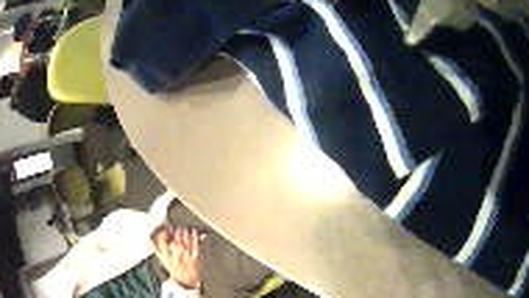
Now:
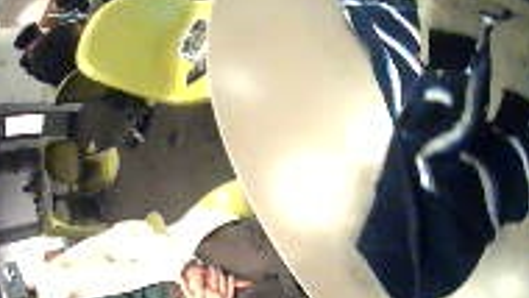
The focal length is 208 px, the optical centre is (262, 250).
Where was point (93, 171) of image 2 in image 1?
[104, 189]
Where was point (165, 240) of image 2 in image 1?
[145, 217]
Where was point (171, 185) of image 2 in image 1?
hidden
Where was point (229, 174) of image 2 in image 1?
hidden
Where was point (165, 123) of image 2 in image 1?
hidden
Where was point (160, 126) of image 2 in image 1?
hidden
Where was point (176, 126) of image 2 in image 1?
hidden
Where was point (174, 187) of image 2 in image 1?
hidden
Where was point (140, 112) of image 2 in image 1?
hidden
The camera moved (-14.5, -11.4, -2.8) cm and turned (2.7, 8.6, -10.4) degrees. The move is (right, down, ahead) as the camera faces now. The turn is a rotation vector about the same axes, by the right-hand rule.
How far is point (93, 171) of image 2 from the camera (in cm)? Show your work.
Same point in image 1: (104, 189)
Lens distortion: too large to triangulate
Depth by eye ≈ 187.4 cm
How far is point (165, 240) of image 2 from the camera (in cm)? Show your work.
Same point in image 1: (145, 217)
Lens distortion: too large to triangulate
Depth by eye ≈ 52.6 cm
